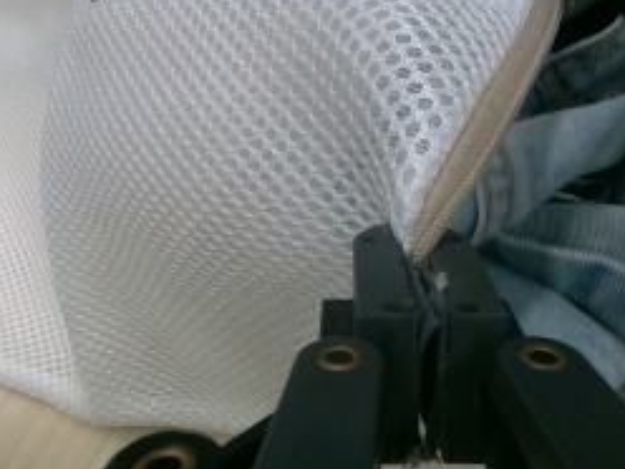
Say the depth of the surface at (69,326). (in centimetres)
Approx. 21.4cm
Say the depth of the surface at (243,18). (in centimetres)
Approx. 13.8cm
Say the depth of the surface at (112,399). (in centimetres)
Approx. 21.8cm
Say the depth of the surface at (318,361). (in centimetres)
Approx. 7.2cm
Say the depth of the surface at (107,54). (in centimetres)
Approx. 17.0cm
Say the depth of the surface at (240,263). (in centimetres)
Approx. 15.5cm
